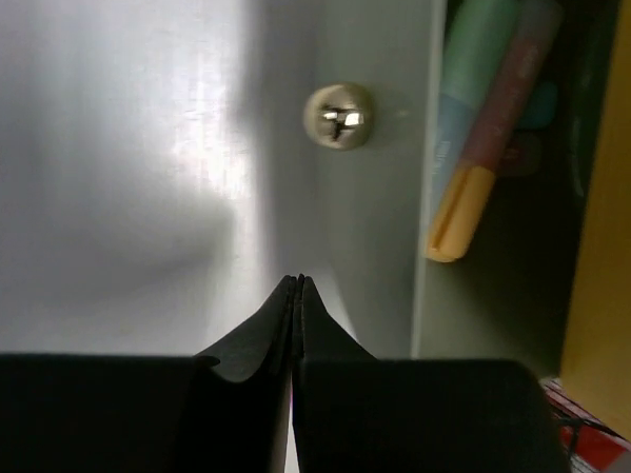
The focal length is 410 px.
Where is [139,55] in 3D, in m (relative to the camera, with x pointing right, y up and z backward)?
(-0.068, 0.070, -0.159)

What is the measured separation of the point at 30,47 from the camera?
0.144 meters

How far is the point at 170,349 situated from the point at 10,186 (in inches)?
3.76

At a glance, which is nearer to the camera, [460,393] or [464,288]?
[460,393]

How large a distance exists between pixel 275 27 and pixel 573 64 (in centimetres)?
13.2

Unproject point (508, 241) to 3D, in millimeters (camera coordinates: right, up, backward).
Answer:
(92, -3, -197)

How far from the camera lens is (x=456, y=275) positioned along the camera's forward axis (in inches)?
7.56

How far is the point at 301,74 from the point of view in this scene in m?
0.188

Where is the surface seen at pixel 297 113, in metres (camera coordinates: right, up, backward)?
(-0.008, 0.057, -0.192)

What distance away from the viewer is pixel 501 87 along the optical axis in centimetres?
17.1

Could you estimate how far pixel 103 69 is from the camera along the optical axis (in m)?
0.155

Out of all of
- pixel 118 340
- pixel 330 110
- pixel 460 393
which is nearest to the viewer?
pixel 460 393

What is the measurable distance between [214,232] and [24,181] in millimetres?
75

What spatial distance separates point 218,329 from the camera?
0.204m

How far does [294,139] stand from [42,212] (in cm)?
10.9

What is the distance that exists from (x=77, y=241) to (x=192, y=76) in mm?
82

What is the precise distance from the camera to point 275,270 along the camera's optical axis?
0.209 metres

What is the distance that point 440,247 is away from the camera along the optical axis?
0.588ft

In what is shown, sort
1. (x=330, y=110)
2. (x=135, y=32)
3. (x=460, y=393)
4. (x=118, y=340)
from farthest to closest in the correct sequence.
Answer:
1. (x=118, y=340)
2. (x=135, y=32)
3. (x=330, y=110)
4. (x=460, y=393)

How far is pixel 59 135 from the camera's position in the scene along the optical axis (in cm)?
15.5

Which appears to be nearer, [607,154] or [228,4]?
[607,154]

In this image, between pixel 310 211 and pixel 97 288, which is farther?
pixel 310 211

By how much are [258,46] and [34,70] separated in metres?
0.085
